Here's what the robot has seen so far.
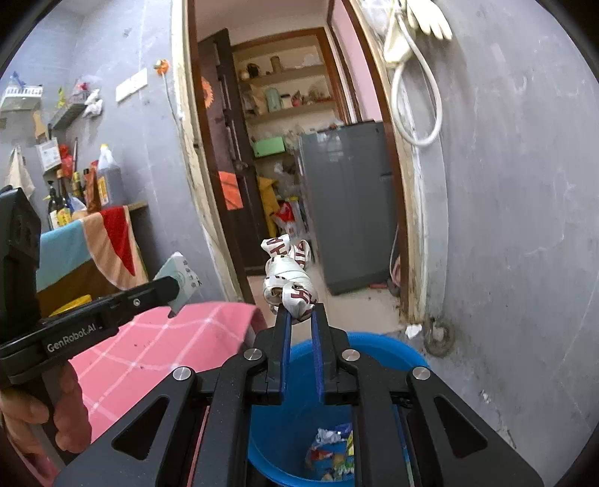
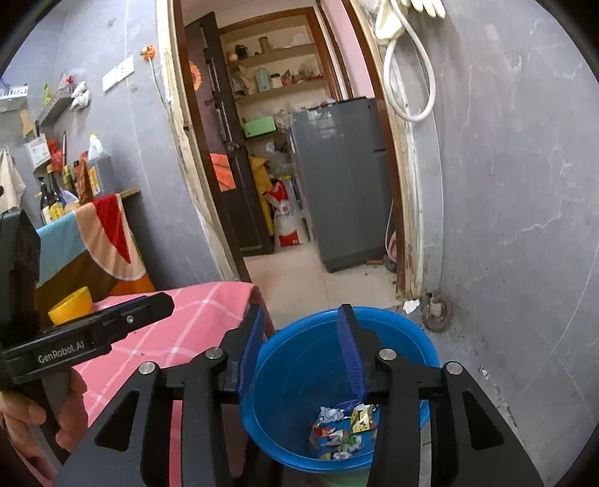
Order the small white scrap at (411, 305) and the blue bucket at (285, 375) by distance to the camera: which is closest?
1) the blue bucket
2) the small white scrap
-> 1
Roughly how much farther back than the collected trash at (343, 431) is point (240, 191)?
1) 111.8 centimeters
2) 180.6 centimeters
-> 1
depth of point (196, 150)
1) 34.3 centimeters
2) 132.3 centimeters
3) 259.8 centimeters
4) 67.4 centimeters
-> 4
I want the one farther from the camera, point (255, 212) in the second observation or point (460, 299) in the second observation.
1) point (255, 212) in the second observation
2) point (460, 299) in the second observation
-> 1
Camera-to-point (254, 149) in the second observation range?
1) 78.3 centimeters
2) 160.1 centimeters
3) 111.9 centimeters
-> 2
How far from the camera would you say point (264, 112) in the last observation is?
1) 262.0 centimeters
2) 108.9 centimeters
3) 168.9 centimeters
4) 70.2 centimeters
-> 3
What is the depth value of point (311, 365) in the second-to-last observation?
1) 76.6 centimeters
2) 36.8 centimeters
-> 2
